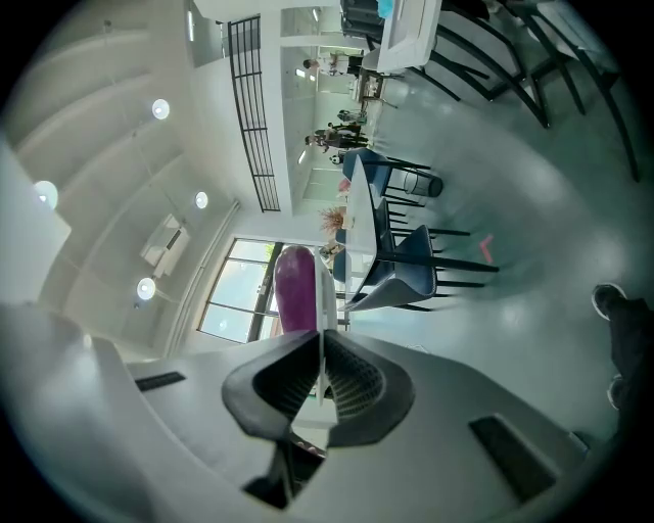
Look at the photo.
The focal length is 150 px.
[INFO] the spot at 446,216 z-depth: 1.05 meters.
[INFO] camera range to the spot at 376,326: 2.28 meters.
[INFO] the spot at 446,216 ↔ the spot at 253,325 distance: 4.83 meters.
